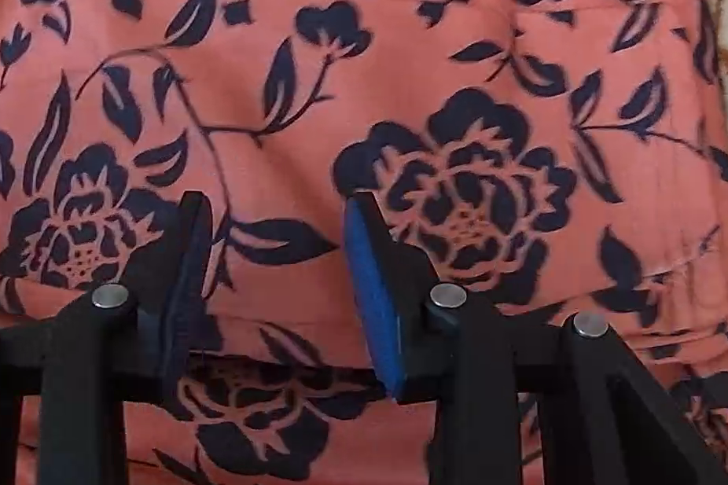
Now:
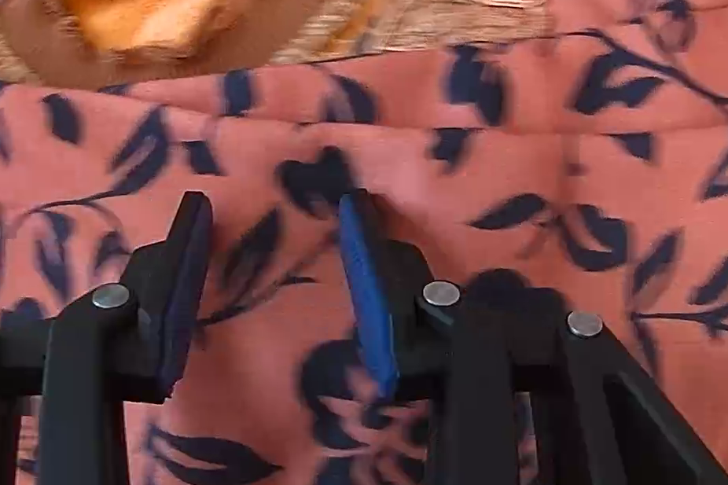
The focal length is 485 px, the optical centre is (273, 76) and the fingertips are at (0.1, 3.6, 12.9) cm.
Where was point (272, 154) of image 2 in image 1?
[299, 6]
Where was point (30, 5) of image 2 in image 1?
out of view
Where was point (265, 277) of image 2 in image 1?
[295, 96]
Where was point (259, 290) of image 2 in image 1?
[292, 111]
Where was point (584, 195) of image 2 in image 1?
[528, 49]
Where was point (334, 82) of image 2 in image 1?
out of view
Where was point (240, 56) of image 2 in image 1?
out of view
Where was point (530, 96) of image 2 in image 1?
out of view
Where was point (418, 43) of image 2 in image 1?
out of view
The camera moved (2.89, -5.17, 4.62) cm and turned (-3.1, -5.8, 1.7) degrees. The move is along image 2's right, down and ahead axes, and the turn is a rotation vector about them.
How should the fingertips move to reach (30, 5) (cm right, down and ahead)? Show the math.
Match in image 1: out of view, so can't triangulate
Depth by eye: about 19.8 cm
Right of the camera: about -11.0 cm
Down from the camera: about -3.2 cm
From the fingertips = (right, down, depth) - fingertips = (-11.0, -3.2, 19.8) - (0.1, 3.6, 12.9) = (-11.1, -6.8, 6.9) cm
Between the fingers? no
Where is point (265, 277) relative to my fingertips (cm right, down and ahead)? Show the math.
Match in image 1: (295, 96)
Lens distortion: small
Without the rotation = (295, 96) rotated by (3.1, 5.8, -1.7) degrees = (345, 68)
Parallax in y = 68 - 277 = -209 px
Pixels from centre = 68 - 76 = -8 px
Depth = (focal length * move down - pixels from centre * move ahead) / parallax = (485 * (-5.17) - (-8) * 4.62) / (-209) = (-2507.45 - (-36.96)) / (-209) = -2470.49 / (-209) = 11.8 cm
Right of the camera: about -0.2 cm
Down from the camera: about 5.2 cm
From the fingertips = (right, down, depth) - fingertips = (-0.2, 5.2, 11.8) - (0.1, 3.6, 12.9) = (-0.3, 1.6, -1.1) cm
Between the fingers? maybe
